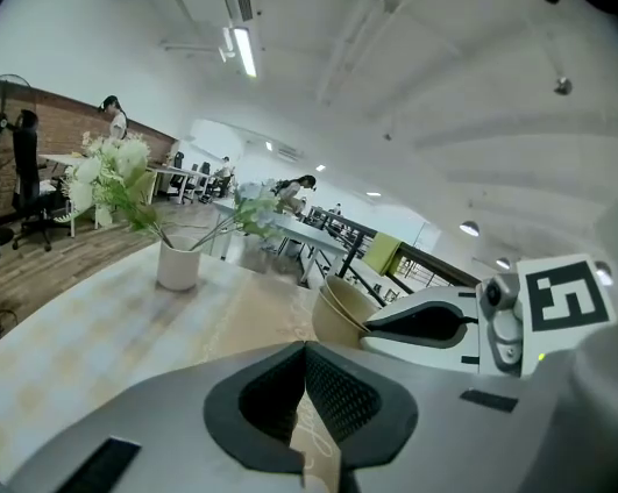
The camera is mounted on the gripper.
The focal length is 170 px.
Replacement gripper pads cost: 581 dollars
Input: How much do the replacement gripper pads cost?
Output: 581 dollars
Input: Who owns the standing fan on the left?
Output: The photo can't tell.
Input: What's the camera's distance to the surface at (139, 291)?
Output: Around 23.3 centimetres.
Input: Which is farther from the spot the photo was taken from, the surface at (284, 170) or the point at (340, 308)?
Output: The surface at (284, 170).
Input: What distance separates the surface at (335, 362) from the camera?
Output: Around 7.6 centimetres.
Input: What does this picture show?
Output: A wide-angle view from a gripper over a table with flowers in a white pot, with another gripper at a tan container and people working in a large office-like room behind.
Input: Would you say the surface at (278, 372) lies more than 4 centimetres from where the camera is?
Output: Yes.
